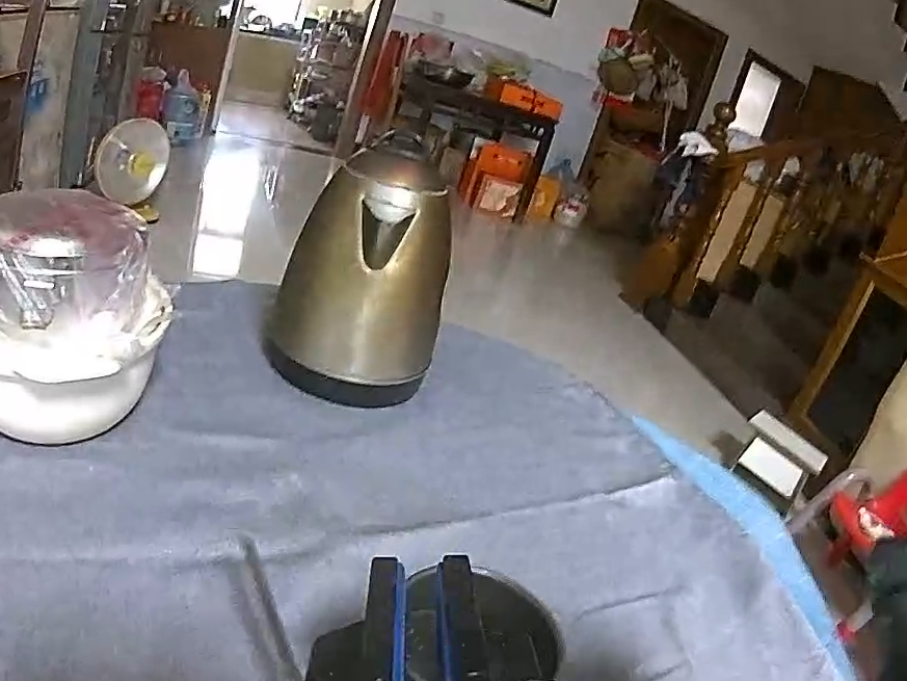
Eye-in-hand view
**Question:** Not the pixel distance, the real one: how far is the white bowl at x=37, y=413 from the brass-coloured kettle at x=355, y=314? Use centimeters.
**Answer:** It's about 31 cm.

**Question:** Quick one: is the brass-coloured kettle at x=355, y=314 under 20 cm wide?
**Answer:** yes

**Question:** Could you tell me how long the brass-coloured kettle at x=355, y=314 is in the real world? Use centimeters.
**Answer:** Maybe 28 cm.

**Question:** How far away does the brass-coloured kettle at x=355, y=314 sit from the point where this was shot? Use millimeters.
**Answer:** I'd say 615 mm.

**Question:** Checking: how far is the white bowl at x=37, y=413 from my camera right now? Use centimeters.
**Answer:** Roughly 46 cm.

